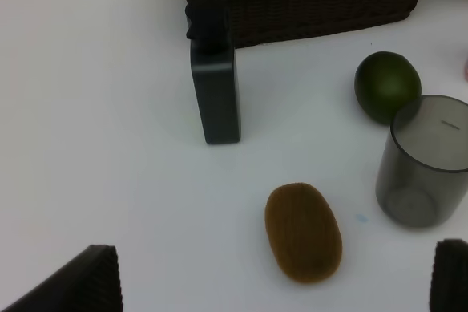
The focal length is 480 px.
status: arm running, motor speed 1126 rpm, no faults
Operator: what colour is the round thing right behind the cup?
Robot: dark green
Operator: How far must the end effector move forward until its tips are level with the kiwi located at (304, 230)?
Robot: approx. 20.7 cm
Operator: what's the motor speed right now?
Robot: 1126 rpm
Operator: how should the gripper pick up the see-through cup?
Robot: grip it gently around the sides and keep it upright so it doesn't slip or crack.
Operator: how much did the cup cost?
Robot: can't tell from the photo
